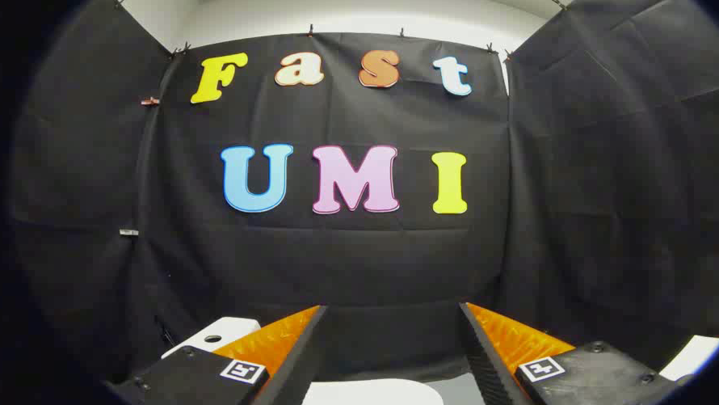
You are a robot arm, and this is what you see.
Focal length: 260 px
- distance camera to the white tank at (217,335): 550 millimeters
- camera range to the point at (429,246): 1060 millimeters
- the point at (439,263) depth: 1057 millimeters
